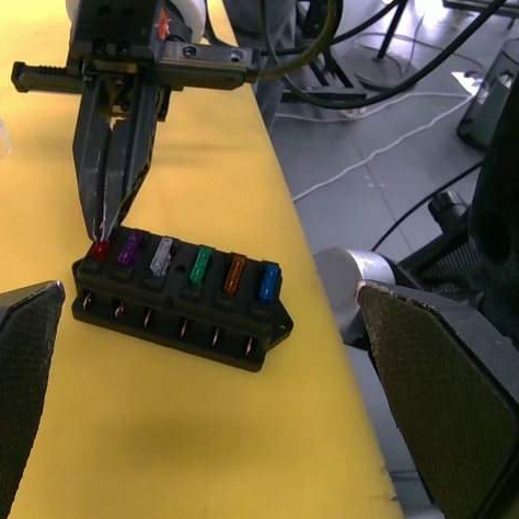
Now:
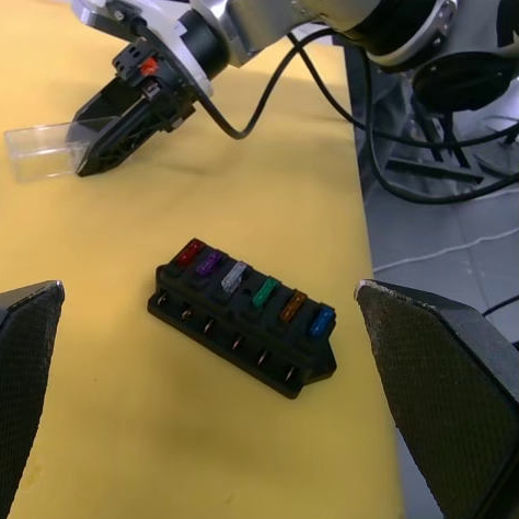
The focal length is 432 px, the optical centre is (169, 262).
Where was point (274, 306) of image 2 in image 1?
[213, 277]
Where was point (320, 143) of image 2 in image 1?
hidden
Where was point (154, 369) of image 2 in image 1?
[98, 382]
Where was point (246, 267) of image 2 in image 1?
[173, 241]
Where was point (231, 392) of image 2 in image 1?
[190, 383]
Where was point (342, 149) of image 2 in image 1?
hidden
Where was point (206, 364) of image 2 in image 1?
[154, 359]
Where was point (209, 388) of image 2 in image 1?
[165, 385]
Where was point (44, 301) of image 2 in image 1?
on the gripper
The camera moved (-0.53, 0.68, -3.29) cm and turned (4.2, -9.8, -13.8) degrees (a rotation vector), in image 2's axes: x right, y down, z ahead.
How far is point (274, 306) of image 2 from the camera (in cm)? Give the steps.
In image 1: (213, 277)
Lens distortion: small
Corrected for the turn = (213, 277) rotated by (-4.2, 9.8, 13.8) degrees = (281, 329)
Shift in y = 329 − 306 = 23 px
Pixels from centre = 329 − 262 = 67 px
Depth = (focal length × move down − pixels from centre × move ahead) / shift = (432 × 0.68 − 67 × (-3.29)) / 23 = (293.76 − (-220.43)) / 23 = 514.19 / 23 = 22.4 cm
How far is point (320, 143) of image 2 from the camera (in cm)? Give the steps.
In image 1: hidden, so can't triangulate
Estimated depth ≈ 39.1 cm
